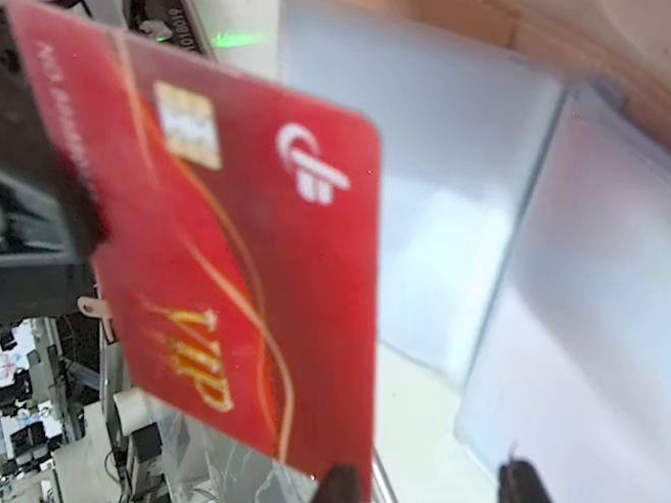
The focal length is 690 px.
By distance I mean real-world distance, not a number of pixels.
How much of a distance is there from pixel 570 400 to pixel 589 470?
14 millimetres

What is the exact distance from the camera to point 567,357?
0.455 ft

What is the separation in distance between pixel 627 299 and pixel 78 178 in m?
0.09

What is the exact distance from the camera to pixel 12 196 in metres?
0.12

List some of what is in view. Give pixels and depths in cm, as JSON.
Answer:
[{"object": "red VIP credit card", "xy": [228, 241], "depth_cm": 10.2}]

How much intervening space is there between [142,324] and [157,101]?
0.05 metres

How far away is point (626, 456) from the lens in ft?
0.43

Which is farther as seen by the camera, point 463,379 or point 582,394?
point 463,379

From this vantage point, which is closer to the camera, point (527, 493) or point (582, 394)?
point (527, 493)

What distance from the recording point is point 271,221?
93mm

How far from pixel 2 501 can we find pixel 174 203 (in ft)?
3.43

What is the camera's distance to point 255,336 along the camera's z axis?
11.5cm

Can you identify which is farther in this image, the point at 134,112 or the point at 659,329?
the point at 659,329

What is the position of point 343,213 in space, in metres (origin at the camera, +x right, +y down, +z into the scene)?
(0.001, -0.005, 0.085)

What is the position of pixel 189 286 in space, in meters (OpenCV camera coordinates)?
(-0.022, 0.004, 0.115)

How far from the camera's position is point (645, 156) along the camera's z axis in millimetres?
107

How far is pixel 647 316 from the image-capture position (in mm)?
118

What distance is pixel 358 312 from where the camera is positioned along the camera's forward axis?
0.321 ft
